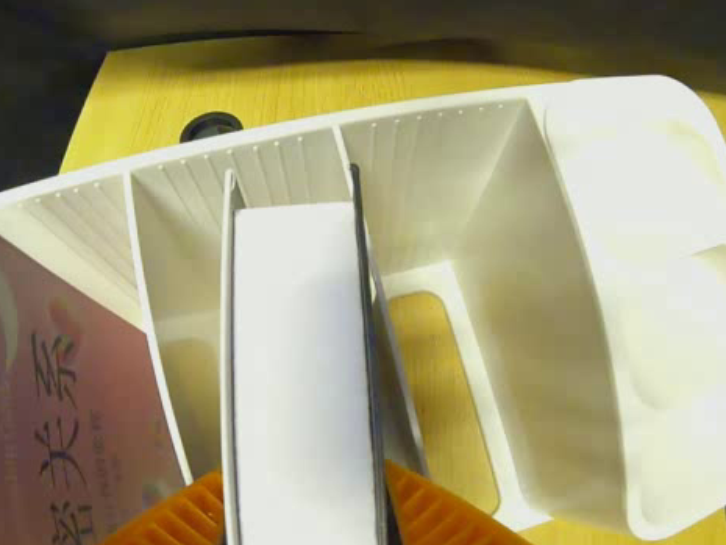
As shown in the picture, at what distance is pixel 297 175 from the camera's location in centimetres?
20.0

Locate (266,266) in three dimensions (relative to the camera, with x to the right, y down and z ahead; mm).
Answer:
(-25, -2, 127)

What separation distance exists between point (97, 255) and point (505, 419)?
26.9 centimetres

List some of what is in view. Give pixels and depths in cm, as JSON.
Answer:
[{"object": "book", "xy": [302, 386], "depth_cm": 11.4}, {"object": "white bookshelf", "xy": [644, 308], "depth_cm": 18.3}]

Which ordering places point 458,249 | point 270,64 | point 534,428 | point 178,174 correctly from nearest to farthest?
point 178,174
point 534,428
point 458,249
point 270,64

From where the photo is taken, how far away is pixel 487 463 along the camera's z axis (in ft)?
1.00

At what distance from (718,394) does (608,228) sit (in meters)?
0.11

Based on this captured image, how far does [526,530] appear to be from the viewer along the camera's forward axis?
28.8 cm

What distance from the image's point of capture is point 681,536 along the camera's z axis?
0.27m

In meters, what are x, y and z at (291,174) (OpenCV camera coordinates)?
(-0.029, -0.045, 0.198)

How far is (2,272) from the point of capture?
112 millimetres

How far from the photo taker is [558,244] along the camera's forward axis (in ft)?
0.67

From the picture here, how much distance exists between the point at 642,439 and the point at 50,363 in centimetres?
22.0

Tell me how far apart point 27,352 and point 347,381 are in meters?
0.09

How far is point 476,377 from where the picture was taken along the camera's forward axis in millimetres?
320

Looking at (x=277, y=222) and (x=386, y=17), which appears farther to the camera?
(x=386, y=17)

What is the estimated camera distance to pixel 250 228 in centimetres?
13.1

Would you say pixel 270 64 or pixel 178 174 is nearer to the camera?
pixel 178 174
